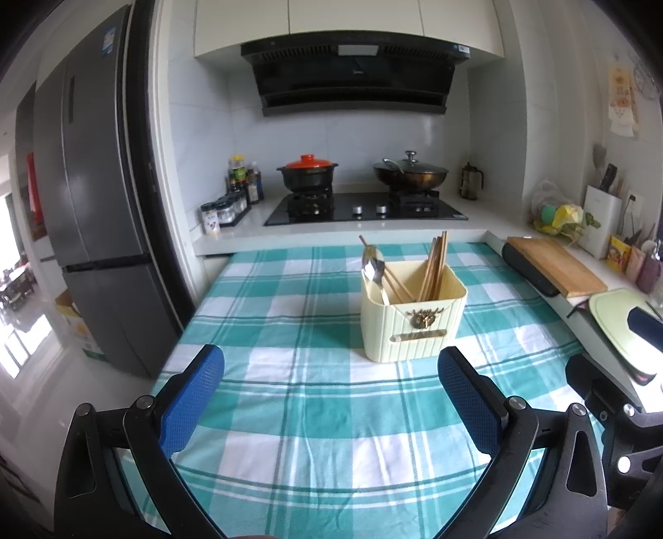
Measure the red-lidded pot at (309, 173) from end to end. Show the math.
Real size ≈ 20.0 cm
Endpoints: (282, 174), (333, 170)
Size in the image = sqrt((333 - 282)^2 + (174 - 170)^2) = 51 px
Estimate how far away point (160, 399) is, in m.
0.07
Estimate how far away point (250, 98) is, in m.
1.03
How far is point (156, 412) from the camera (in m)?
0.06
